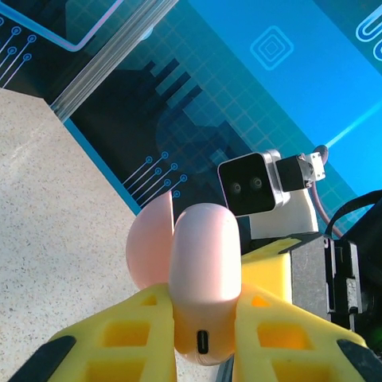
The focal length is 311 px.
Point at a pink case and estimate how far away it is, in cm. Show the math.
Pixel: (202, 262)
Opposite edges: (199, 363), (209, 204)
Size in pixels = √((209 − 199)² + (363 − 204)²) = 159 px
Physical size ≈ 4.3 cm
Depth = focal length × physical size / size in pixels = 311 × 4.3 / 159 = 8.4 cm
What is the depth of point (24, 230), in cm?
42.8
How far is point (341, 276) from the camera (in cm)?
17.5
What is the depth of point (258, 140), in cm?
70.7
